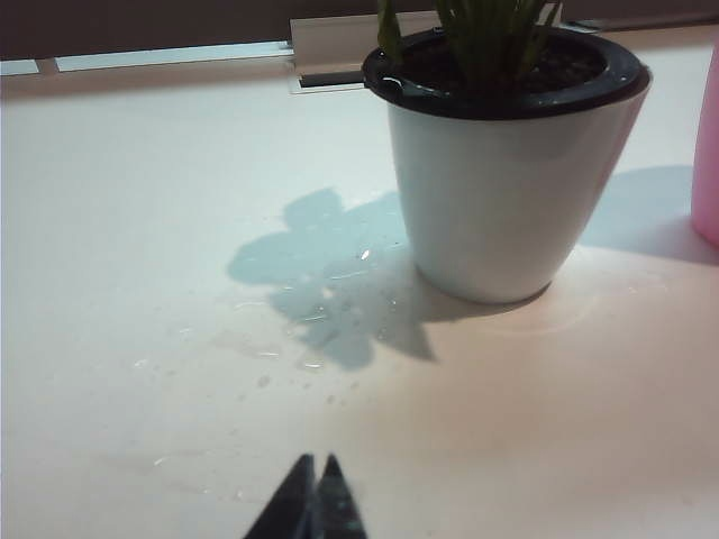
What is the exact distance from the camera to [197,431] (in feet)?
0.788

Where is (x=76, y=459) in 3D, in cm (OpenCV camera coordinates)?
(-13.1, 8.5, 23.0)

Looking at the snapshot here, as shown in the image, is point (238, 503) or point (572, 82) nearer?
point (238, 503)

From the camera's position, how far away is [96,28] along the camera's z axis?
25.71 inches

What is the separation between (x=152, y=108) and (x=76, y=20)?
203 millimetres

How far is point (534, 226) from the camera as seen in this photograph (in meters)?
0.256

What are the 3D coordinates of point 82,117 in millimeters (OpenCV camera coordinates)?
(-306, -164, 548)

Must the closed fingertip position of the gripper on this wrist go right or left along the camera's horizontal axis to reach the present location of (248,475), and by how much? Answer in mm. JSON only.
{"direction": "left", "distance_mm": 43}

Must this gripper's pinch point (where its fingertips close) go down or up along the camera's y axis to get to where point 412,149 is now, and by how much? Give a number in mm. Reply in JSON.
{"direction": "up", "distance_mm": 97}

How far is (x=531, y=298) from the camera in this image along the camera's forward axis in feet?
1.014

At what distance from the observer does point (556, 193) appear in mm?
242

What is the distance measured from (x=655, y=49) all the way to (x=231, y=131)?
23.14 inches

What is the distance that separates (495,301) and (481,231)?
0.196ft

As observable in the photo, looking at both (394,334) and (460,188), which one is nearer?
(460,188)

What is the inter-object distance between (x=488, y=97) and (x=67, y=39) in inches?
25.94

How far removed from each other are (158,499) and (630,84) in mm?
267

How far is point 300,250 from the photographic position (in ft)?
1.156

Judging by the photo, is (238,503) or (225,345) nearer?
(238,503)

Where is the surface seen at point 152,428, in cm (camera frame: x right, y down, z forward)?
(-10.2, 7.4, 24.2)

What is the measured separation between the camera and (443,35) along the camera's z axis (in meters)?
0.265

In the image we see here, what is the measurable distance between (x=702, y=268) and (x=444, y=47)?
0.714 ft

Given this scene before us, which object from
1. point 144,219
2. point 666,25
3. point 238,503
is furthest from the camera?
point 666,25

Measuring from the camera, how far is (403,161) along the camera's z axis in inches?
10.37

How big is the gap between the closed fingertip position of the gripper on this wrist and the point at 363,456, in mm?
141

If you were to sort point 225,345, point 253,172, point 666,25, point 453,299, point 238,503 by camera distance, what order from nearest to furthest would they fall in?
point 238,503, point 225,345, point 453,299, point 253,172, point 666,25

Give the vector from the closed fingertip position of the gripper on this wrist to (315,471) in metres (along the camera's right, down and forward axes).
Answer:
(-0.014, 0.050, 0.129)

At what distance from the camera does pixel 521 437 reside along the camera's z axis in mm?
235
